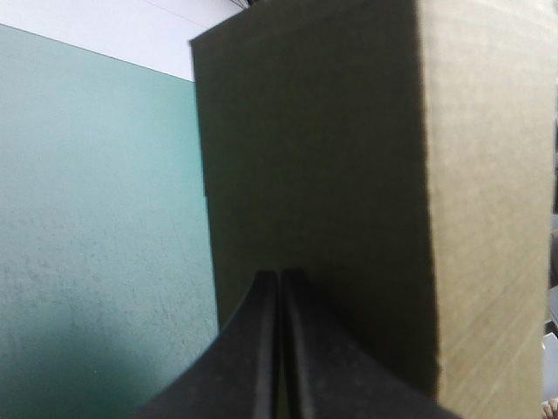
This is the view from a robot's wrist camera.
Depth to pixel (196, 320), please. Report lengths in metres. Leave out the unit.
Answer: 0.483
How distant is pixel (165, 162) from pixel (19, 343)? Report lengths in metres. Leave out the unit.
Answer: 0.306
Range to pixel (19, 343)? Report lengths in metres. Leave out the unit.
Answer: 0.347
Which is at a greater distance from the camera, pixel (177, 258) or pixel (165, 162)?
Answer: pixel (165, 162)
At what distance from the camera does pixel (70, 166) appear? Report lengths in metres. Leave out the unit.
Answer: 0.481
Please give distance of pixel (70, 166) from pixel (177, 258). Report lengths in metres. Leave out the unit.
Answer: 0.159
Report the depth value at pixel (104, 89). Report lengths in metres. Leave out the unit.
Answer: 0.599
